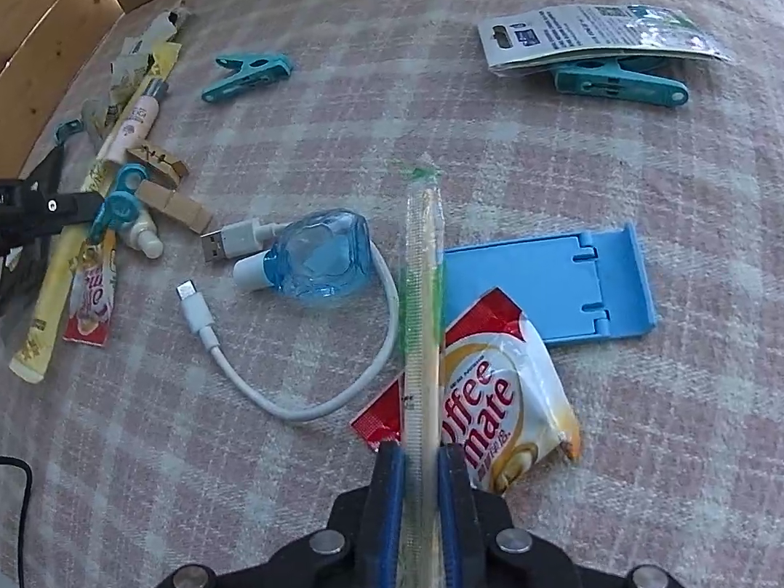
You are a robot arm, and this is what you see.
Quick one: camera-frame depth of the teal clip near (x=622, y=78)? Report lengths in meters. About 0.138 m
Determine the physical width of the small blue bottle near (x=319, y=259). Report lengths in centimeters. About 3.0 cm
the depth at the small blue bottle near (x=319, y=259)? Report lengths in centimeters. About 14.8 cm
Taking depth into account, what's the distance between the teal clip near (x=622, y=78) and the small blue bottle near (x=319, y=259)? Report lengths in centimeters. About 13.4 cm
